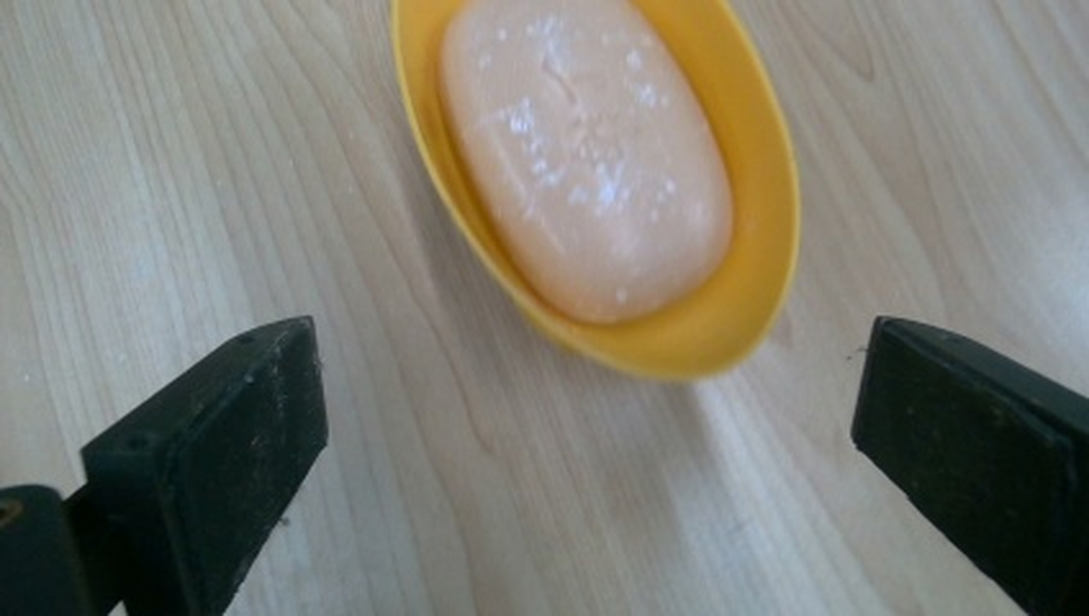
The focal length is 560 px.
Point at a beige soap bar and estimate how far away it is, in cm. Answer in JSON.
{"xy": [576, 116], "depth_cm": 12.5}
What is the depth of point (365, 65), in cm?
18.5
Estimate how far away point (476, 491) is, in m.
0.161
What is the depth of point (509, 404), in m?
0.165
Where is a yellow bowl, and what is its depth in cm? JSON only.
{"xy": [694, 340], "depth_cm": 12.4}
